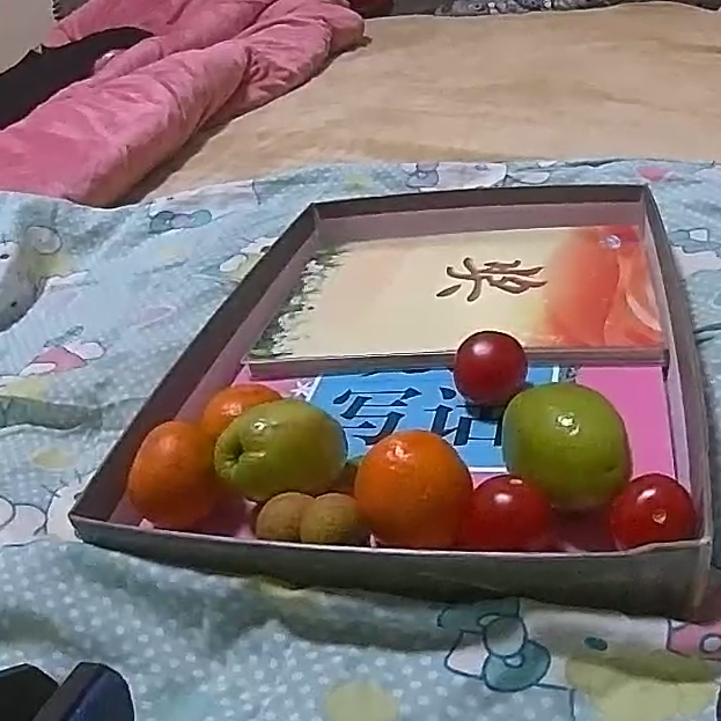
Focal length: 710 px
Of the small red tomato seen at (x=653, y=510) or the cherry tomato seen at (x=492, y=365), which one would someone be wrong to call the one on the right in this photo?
the cherry tomato
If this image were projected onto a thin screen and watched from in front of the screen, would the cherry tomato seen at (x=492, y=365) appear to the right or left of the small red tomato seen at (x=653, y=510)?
left
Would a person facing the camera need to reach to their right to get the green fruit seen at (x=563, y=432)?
no
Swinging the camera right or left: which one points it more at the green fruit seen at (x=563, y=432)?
right
